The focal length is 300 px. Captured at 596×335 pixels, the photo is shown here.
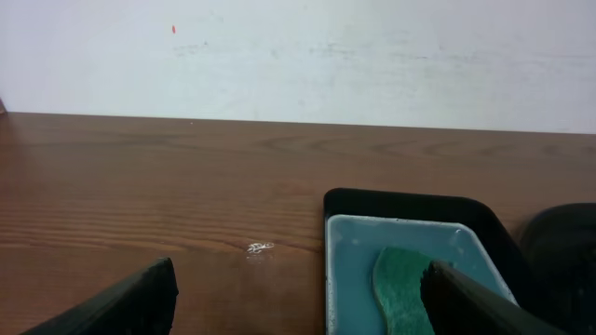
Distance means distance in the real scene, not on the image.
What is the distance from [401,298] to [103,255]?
0.28 m

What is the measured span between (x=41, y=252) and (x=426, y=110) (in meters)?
0.62

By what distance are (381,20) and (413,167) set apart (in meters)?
0.25

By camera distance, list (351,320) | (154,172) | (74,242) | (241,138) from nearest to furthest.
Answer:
(351,320)
(74,242)
(154,172)
(241,138)

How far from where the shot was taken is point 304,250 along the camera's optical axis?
319 millimetres

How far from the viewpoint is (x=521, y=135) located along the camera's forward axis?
2.013 feet

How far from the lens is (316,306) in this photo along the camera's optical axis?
0.868 ft

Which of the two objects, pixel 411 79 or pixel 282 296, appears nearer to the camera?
pixel 282 296

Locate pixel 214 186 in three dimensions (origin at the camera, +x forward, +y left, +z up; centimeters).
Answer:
(41.0, 11.7, -2.5)

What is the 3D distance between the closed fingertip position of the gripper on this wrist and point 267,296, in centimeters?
19.5

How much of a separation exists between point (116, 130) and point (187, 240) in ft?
1.09

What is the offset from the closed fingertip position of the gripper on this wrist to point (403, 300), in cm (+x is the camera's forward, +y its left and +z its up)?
(14.6, -8.4, -7.2)

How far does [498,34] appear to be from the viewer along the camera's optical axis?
20.73 inches

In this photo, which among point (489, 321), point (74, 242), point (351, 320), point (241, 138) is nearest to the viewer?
point (489, 321)

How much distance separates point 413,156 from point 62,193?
0.51m

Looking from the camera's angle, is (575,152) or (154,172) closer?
(154,172)

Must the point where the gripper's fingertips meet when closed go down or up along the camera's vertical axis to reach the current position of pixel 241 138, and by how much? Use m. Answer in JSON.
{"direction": "up", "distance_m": 0.087}

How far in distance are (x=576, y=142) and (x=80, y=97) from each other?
0.97 metres

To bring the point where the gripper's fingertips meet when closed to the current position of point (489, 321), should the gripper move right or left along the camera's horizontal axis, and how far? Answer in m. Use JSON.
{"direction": "right", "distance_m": 0.041}

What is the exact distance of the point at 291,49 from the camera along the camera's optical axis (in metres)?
0.52

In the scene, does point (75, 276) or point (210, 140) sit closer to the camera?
point (75, 276)

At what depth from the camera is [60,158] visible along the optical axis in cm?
44.7

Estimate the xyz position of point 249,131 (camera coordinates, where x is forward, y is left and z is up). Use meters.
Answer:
(0.558, 0.095, 0.067)

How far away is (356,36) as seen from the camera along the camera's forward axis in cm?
51.8

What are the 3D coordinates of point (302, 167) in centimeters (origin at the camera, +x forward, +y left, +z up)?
(46.2, -0.2, 0.0)

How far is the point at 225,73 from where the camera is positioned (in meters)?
0.54

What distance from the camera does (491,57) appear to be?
547 millimetres
